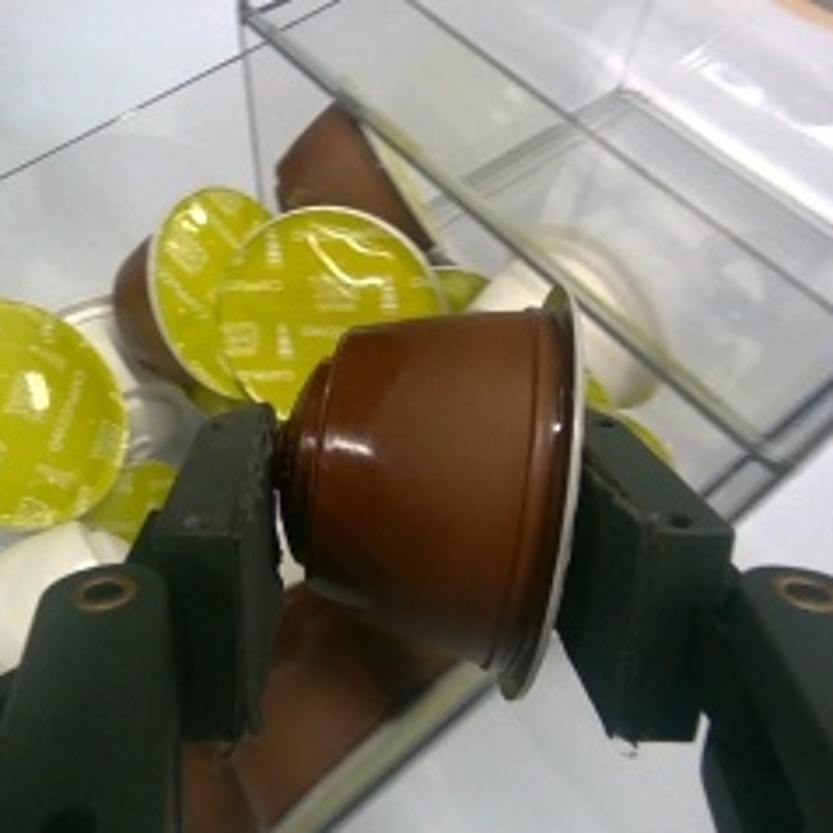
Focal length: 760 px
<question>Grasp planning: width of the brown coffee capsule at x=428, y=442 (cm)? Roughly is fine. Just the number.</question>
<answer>3</answer>
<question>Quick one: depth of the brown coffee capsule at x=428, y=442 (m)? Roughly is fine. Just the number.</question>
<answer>0.09</answer>
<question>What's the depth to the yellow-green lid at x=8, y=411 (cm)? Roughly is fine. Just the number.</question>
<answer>16</answer>
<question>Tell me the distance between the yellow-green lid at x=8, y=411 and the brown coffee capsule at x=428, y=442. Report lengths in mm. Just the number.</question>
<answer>112</answer>
